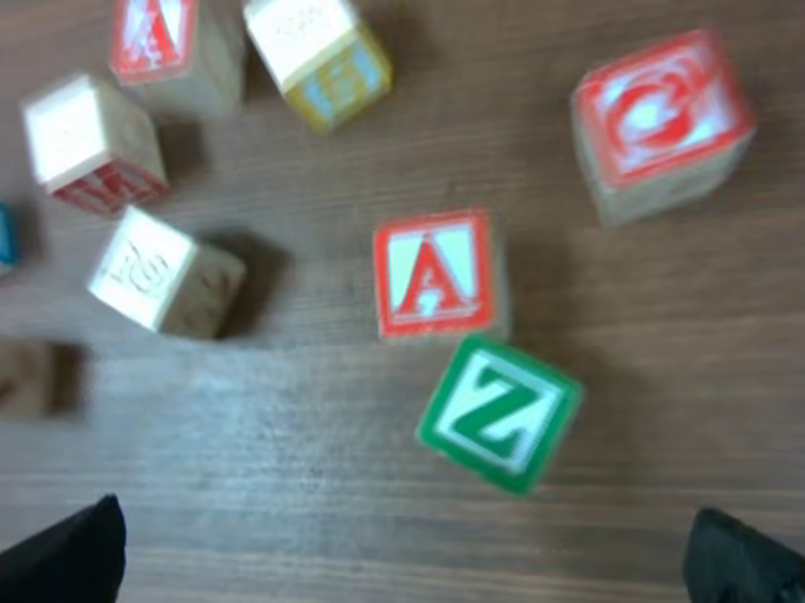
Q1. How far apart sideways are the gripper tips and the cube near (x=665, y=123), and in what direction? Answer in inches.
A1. right by 2.4

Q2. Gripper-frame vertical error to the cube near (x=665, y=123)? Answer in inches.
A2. up by 2.2

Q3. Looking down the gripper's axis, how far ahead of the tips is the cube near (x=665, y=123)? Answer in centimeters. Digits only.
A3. 7.6

